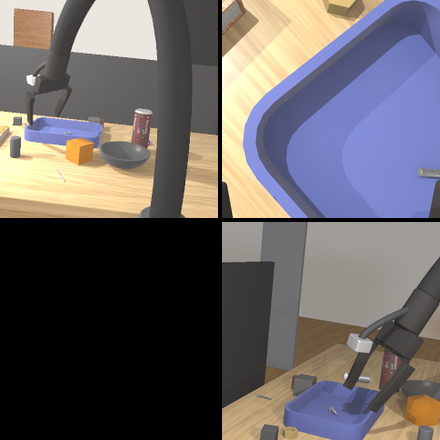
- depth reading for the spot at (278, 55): 7.0 inches
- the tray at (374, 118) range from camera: 7.1 inches
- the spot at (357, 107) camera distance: 7.1 inches
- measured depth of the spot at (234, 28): 6.9 inches
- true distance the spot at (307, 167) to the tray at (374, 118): 2.4 inches
